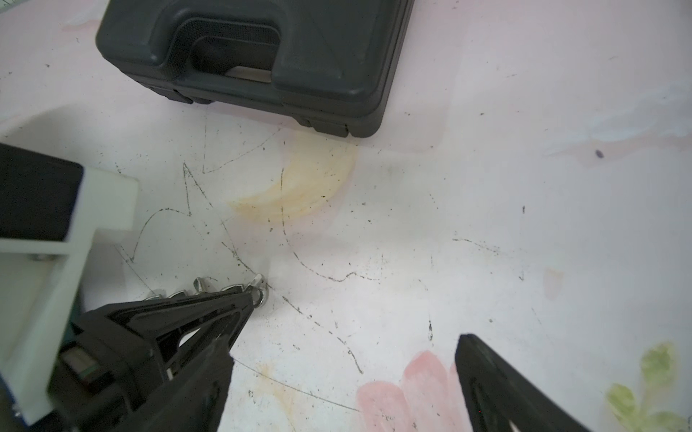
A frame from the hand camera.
Measured at the fingertips, my distance to the black case at (328,47) is 15.2 cm.
